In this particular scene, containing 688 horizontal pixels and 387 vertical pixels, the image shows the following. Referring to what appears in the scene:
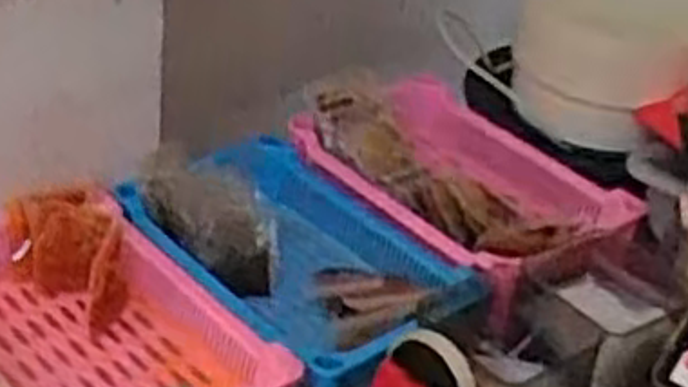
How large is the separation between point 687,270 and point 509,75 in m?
0.372

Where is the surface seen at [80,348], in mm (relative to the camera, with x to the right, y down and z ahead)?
(-210, 123, 944)

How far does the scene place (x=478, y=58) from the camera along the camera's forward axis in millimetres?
1280

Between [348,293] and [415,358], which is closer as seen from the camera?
[415,358]

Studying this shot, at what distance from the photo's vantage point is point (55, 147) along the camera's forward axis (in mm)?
995

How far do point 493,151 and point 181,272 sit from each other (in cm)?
36.7

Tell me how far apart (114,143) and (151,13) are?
0.115m

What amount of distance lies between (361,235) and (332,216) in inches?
1.28

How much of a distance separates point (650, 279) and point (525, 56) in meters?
0.286

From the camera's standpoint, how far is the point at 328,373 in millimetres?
900

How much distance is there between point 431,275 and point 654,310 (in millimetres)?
184

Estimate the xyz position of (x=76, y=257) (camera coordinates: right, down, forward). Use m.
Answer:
(-0.211, 0.051, 0.938)

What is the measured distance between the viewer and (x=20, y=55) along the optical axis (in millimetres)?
931

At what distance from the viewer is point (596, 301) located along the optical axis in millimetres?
994

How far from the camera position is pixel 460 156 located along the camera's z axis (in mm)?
1176

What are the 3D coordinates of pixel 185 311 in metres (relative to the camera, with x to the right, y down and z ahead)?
(-0.126, 0.094, 0.950)

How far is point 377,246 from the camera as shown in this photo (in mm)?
1096

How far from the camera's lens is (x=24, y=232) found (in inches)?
38.09

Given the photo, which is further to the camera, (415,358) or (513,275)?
(513,275)

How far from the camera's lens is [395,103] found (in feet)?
3.802
